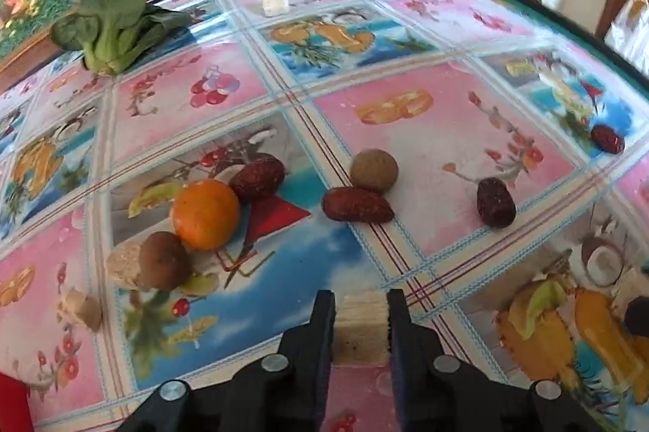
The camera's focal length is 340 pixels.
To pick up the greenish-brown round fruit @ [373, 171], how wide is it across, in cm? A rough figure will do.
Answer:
about 2 cm
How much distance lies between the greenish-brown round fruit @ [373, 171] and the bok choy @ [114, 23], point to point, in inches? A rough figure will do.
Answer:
about 12 in
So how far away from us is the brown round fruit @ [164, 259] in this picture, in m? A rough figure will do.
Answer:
about 0.13 m
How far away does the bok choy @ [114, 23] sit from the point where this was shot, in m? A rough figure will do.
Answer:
about 0.22 m
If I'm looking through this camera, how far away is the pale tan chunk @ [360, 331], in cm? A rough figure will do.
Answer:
about 11 cm
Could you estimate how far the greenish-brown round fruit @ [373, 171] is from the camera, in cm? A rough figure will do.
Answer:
about 15 cm
